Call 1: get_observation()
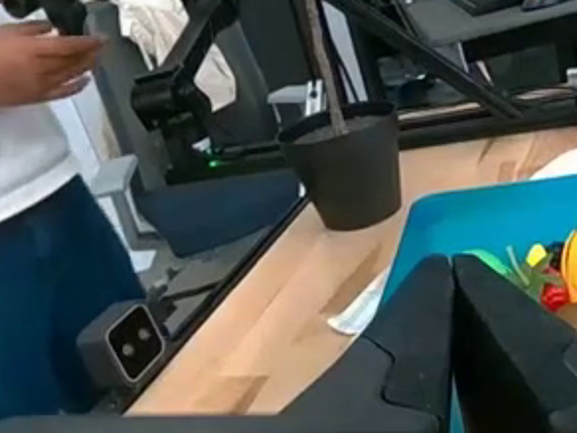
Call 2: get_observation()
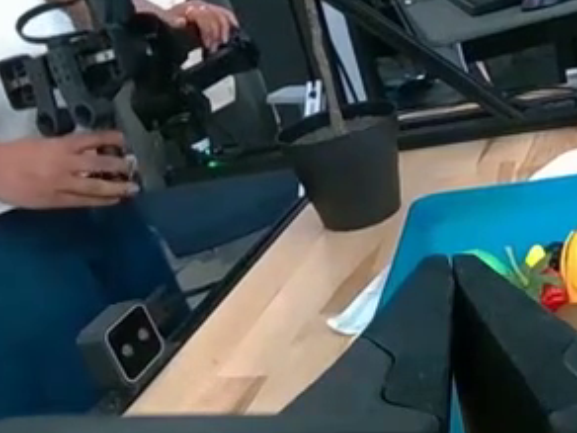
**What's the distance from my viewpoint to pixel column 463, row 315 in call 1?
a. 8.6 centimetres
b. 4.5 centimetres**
a. 8.6 centimetres

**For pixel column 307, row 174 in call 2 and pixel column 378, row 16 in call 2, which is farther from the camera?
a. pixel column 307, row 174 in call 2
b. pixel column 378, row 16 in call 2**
b. pixel column 378, row 16 in call 2

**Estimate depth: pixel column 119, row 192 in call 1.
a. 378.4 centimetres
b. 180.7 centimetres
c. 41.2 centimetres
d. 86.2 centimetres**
b. 180.7 centimetres

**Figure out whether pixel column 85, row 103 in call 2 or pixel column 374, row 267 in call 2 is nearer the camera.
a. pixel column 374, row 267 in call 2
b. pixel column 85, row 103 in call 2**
a. pixel column 374, row 267 in call 2

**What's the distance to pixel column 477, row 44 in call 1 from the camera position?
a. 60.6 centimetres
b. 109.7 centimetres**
b. 109.7 centimetres

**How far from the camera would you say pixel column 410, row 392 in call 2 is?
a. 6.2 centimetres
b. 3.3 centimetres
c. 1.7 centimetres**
a. 6.2 centimetres

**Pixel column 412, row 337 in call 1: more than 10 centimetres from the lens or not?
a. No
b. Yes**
a. No

